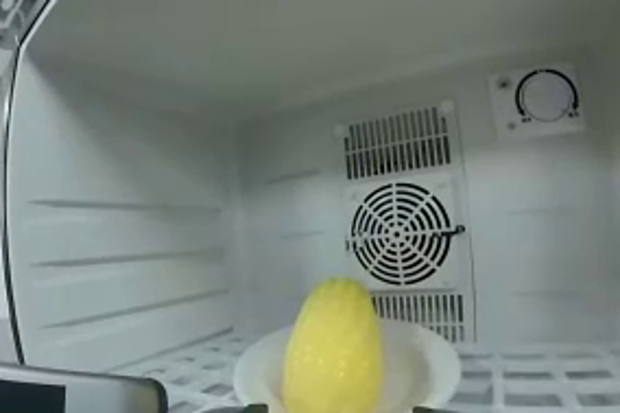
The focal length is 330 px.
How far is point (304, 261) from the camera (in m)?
0.30
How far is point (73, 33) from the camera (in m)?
0.15
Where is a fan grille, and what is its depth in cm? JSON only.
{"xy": [402, 226], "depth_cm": 25.4}
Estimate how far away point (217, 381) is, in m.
0.19
